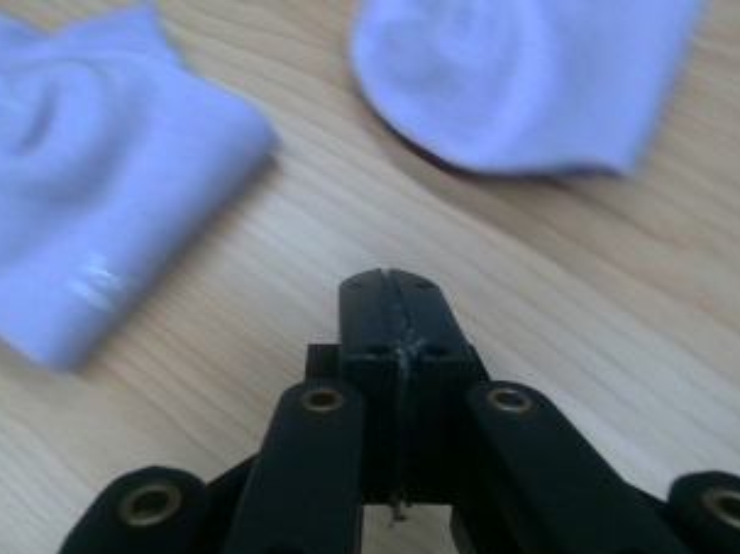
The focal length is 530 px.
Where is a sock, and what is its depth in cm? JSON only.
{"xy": [521, 84], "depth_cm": 14.8}
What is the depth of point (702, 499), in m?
0.056
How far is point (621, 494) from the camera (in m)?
0.054
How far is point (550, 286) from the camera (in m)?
0.143
